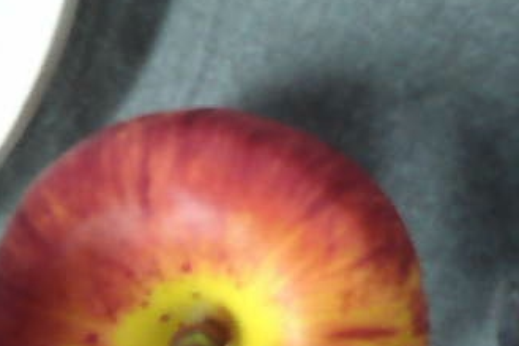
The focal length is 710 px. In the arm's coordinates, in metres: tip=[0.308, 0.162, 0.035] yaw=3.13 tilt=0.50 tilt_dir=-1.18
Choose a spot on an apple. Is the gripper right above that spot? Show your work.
Apple: pixel (204, 327)
Spot straight below the gripper: (255, 302)
Offset right in the image ≈ 0.000 m
Offset up in the image ≈ 0.001 m
Image right, in the arm's axes = (cos(yaw), sin(yaw)) = (cos(3.13), sin(3.13)) = (-1.000, 0.012)
Image up, in the arm's axes = (-sin(yaw), cos(yaw)) = (-0.012, -1.000)
Move = offset right × image right + offset up × image up = 0.000 × (-1.000, 0.012) + 0.001 × (-0.012, -1.000) = (0.000, -0.001) m
New position = tip + move = (0.308, 0.162) + (0.000, -0.001) = (0.308, 0.161) m
Length of the move = √(0.000² + (-0.001)²) = 0.001 m
Lined up (within 0.02 m)? 0.001 < 0.02, so yes
